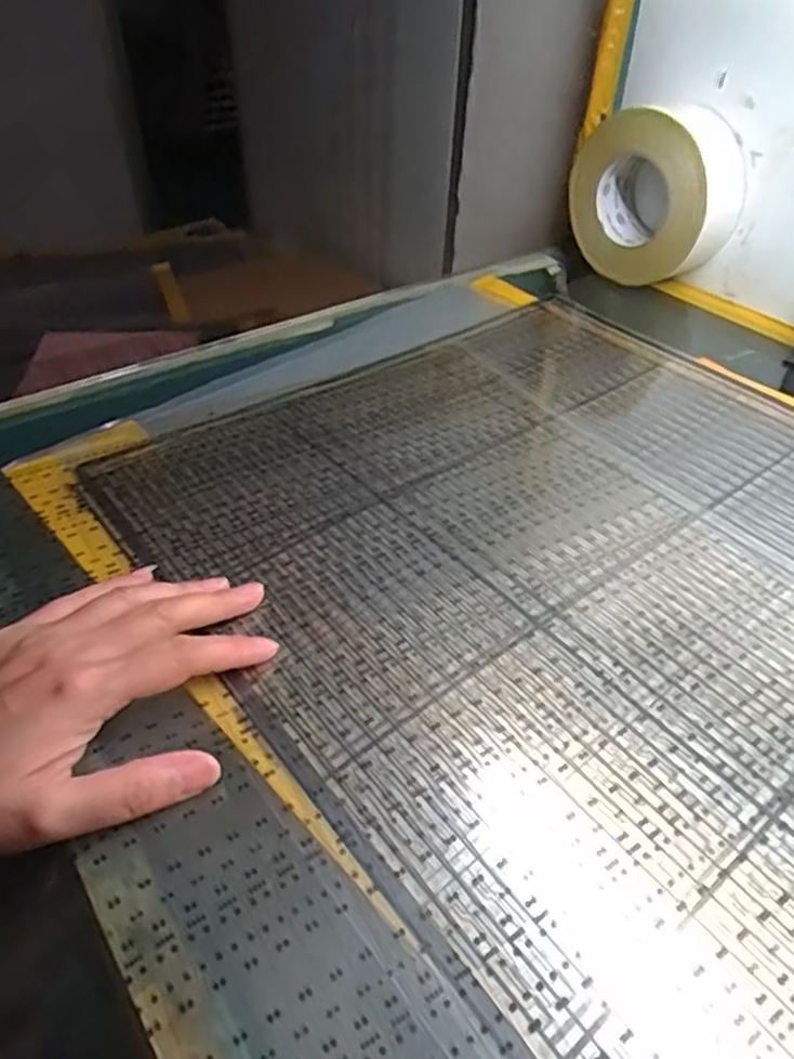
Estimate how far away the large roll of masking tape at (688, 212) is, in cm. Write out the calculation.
Opposite edges: (652, 106), (652, 284)
Physical span ≈ 15.9 cm
Span in pixels = 284 − 106 = 178 px
Focal length ≈ 710 px
Depth = focal length × physical span ÷ span in pixels = 710 × 15.9 ÷ 178 = 63.4 cm
